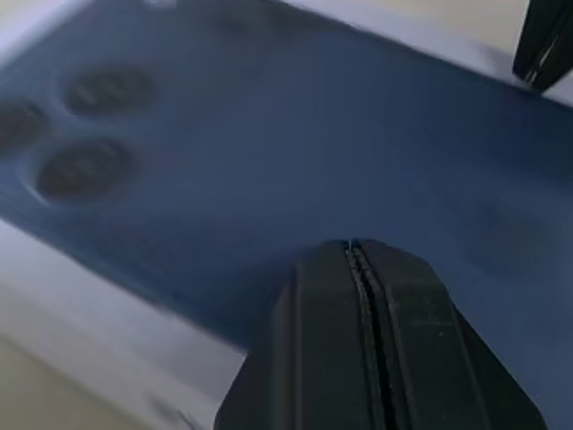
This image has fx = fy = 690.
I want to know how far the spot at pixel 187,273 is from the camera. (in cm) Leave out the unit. 10.1
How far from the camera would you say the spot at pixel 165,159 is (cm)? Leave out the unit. 11.7
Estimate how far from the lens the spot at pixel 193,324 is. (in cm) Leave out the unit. 9.5
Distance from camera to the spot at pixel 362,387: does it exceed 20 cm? no
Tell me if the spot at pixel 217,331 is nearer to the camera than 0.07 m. no
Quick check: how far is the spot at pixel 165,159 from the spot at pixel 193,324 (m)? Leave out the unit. 0.034
